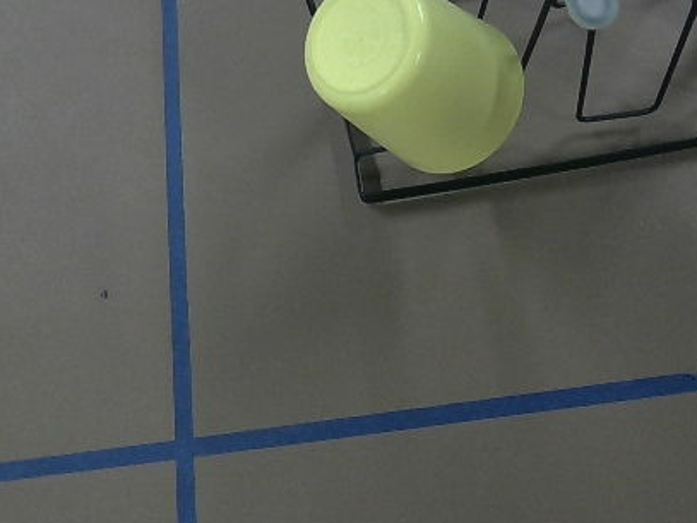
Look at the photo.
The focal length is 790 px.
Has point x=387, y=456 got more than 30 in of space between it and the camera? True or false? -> False.
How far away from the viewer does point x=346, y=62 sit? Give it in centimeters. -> 30.2 cm.
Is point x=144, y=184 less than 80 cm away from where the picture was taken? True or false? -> True.
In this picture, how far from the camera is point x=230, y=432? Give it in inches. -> 17.2 in.
